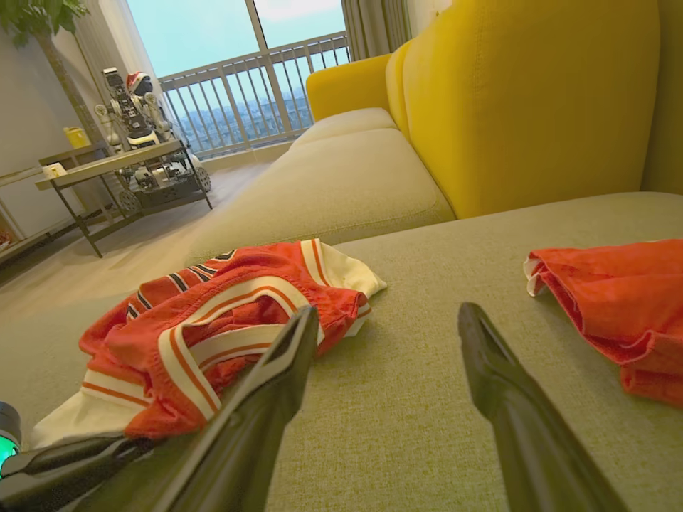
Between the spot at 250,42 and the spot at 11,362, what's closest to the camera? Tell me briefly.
It's the spot at 11,362.

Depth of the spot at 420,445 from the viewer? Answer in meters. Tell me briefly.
Estimated at 0.19 meters.

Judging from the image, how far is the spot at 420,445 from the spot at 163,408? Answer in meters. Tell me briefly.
Just about 0.16 meters.

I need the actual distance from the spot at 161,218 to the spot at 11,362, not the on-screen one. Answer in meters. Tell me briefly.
About 2.39 meters.

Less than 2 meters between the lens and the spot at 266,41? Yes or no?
No

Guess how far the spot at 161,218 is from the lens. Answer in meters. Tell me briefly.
It's about 2.61 meters away.

